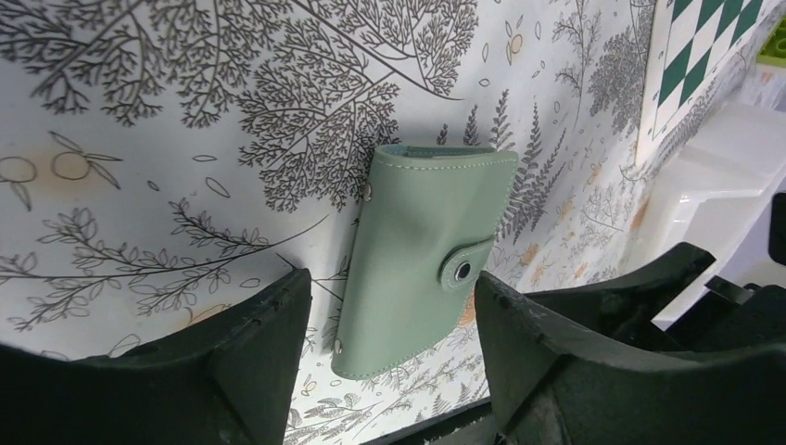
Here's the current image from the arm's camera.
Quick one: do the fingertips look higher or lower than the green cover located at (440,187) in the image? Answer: The fingertips are lower in the image.
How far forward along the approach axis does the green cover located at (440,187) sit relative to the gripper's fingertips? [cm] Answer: Roughly 2.2 cm ahead of the tips.
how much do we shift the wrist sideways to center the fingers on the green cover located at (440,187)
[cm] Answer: Close to 1.9 cm to the right.
